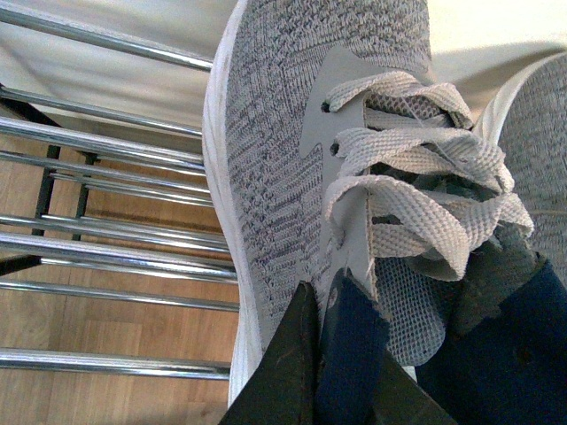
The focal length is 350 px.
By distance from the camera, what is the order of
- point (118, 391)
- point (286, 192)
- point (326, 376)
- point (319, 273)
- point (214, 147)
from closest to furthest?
point (326, 376) → point (319, 273) → point (286, 192) → point (214, 147) → point (118, 391)

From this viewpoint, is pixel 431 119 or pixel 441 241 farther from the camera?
pixel 431 119

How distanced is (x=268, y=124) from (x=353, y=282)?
0.069 metres

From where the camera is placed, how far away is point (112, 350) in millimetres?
636

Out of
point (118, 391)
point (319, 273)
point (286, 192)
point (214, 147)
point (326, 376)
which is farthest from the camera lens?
point (118, 391)

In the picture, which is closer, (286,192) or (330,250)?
(330,250)

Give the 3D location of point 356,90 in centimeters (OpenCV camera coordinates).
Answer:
(1.9, -3.2, 9.0)

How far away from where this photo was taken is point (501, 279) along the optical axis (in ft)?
0.310

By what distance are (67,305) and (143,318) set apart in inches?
5.19

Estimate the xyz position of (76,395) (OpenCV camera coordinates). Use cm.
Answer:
(-37.1, 32.1, 62.9)

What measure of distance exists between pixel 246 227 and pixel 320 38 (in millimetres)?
67

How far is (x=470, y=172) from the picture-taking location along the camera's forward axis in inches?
3.48

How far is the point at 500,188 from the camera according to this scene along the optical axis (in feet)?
0.296

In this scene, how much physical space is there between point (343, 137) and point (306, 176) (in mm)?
19

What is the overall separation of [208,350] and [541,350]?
25.69 inches

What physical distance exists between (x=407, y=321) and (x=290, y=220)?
4.7 centimetres

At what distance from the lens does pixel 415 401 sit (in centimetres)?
5.7

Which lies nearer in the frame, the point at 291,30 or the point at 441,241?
the point at 441,241

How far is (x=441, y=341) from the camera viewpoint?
108 mm

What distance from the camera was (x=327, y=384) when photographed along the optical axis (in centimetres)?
6.2

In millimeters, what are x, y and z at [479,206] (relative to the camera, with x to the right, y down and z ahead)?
(46, -2, 83)

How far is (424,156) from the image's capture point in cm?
8.7

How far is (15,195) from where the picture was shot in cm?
60.2
